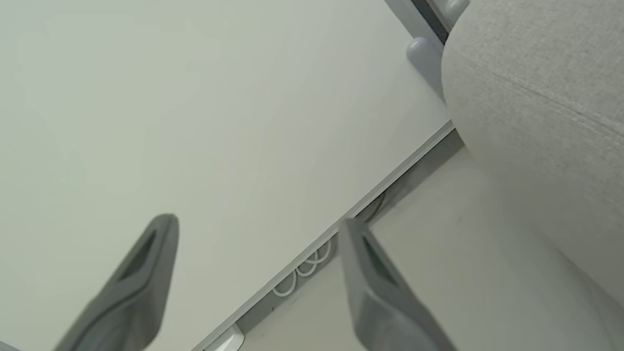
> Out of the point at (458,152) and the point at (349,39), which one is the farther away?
the point at (458,152)
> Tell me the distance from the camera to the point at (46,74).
roughly 0.557 m
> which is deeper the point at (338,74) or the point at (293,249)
the point at (293,249)
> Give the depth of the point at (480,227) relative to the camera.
roughly 0.672 m
